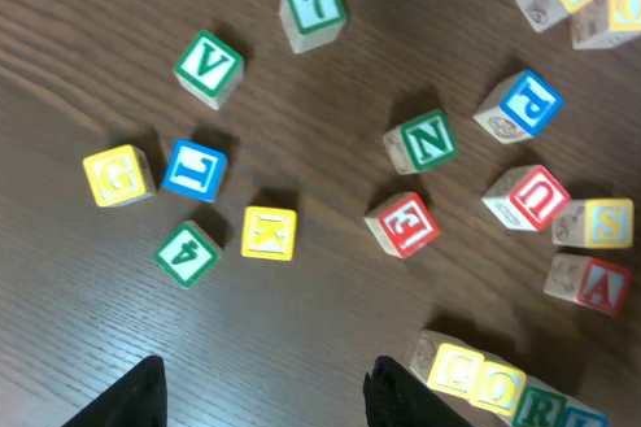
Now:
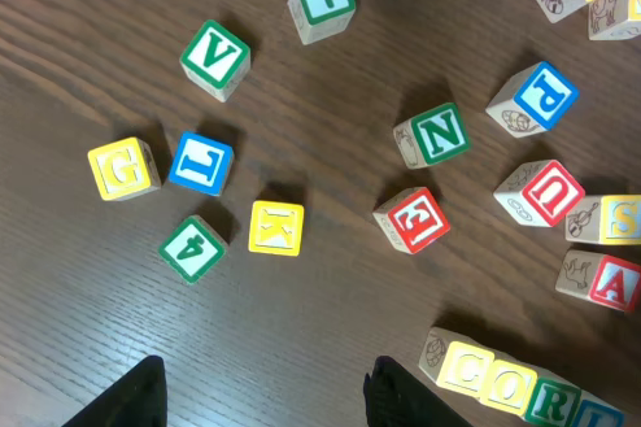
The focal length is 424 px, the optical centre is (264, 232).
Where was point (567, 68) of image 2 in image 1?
[551, 76]
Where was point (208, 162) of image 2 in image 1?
[201, 169]
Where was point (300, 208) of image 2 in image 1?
[292, 213]
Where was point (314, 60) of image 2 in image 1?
[306, 68]
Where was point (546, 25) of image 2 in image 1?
[531, 34]
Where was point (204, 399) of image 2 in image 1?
[199, 402]
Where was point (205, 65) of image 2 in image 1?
[198, 74]
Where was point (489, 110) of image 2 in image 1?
[477, 117]
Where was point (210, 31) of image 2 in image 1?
[203, 41]
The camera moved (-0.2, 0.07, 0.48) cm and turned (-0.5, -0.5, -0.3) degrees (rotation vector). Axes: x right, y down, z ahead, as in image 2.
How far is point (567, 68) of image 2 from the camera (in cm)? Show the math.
Match in image 1: (551, 76)
Lens distortion: small
Without the rotation = (551, 76) rotated by (0.5, 0.5, 0.3) degrees = (558, 72)
Disparity in x = 558 - 567 = -9 px, too small to triangulate
Estimated depth ~ 27.5 cm
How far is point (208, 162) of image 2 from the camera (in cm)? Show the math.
Match in image 1: (201, 169)
Lens distortion: small
Without the rotation = (201, 169) rotated by (0.5, 0.5, 0.3) degrees = (205, 165)
Disparity in x = 205 - 208 = -3 px, too small to triangulate
Estimated depth ~ 24.3 cm
